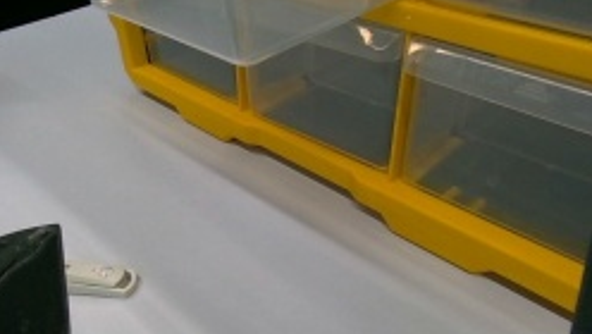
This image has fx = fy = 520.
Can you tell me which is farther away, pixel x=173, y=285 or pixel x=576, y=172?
pixel x=173, y=285
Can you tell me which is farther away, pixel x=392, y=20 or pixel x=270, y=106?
pixel x=270, y=106
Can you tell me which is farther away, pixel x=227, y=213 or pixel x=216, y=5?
pixel x=227, y=213
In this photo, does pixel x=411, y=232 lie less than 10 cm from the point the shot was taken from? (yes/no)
no
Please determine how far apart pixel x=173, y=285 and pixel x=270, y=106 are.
approx. 13.5 cm
